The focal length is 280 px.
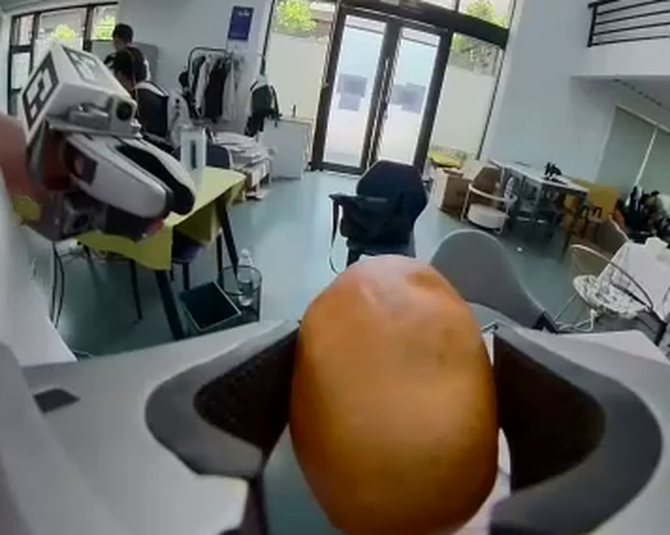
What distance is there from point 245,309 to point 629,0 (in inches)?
223.30

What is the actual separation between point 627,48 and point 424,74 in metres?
2.94

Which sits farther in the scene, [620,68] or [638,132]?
[638,132]

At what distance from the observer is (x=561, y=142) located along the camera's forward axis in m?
3.28

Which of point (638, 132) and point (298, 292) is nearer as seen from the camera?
point (298, 292)

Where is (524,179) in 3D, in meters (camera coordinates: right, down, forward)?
(2.184, -0.938, 2.699)

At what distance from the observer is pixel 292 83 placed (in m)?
3.46

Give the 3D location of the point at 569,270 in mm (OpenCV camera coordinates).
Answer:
(2505, 176, 2483)

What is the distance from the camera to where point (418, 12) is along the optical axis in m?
2.72

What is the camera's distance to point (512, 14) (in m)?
2.48

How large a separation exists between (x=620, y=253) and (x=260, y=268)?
257.5 cm

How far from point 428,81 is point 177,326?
13.411 ft

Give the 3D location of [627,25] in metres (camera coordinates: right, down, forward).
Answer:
(3.808, -3.016, 1.535)

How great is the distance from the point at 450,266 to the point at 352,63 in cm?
362.8

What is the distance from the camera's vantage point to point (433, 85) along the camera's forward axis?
10.871 ft

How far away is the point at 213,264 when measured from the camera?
194.9cm

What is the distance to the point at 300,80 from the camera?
11.264 feet

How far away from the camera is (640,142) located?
10.094 ft

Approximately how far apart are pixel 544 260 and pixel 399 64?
3.26 metres

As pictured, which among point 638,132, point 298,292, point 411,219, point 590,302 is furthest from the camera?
point 638,132

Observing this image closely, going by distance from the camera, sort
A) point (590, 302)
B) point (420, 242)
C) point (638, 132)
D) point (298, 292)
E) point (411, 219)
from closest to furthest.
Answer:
point (590, 302) < point (411, 219) < point (298, 292) < point (420, 242) < point (638, 132)

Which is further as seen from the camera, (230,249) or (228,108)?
(228,108)

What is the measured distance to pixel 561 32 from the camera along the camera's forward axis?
7.666 ft
